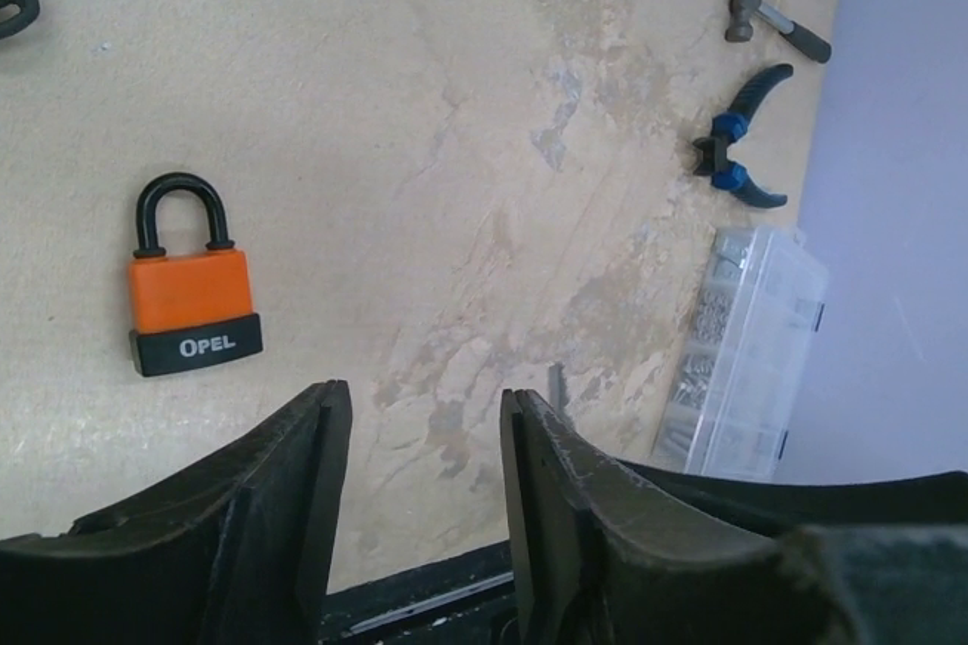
Length of the orange padlock near (197, 323)? Give it in cm. A rough figure will do. -> 7 cm
I'm about to grab the orange padlock near (197, 323). How wide is it? Give it in cm. A rough figure will do. -> 4 cm
which one is more distant the orange padlock near (197, 323) or the blue-handled pliers near (728, 175) -> The blue-handled pliers
